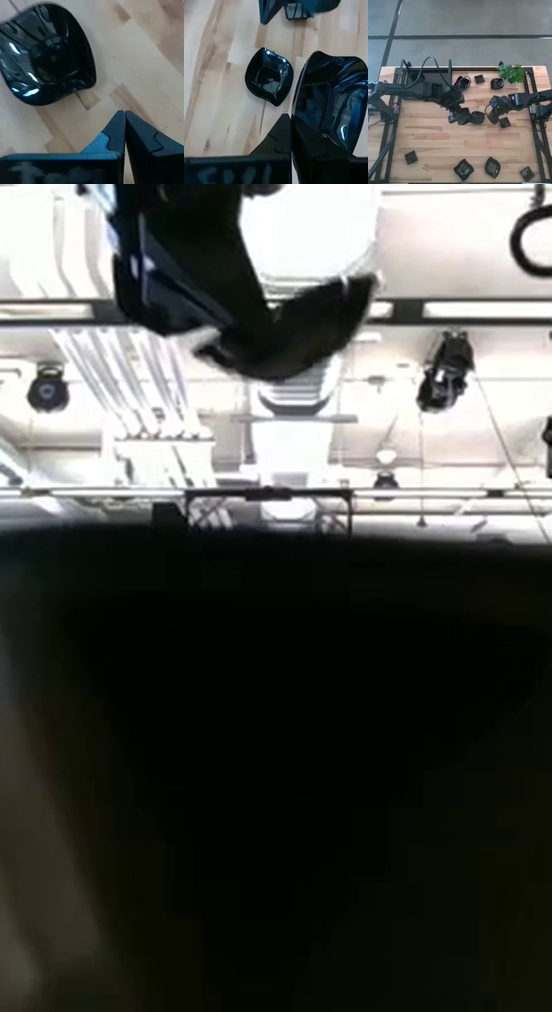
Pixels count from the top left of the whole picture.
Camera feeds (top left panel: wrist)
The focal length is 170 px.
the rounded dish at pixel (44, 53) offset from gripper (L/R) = 2.7 in left
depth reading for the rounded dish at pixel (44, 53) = 5.7 in
